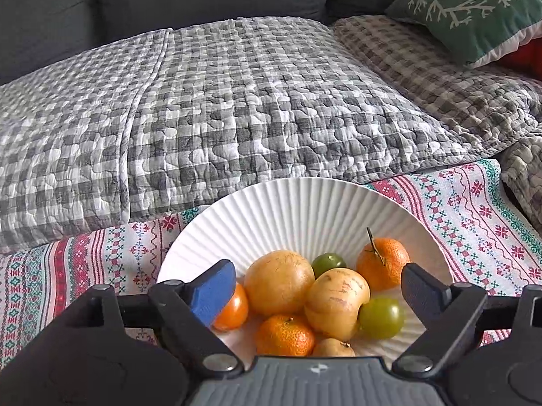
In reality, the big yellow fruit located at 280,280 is 50 mm wide.
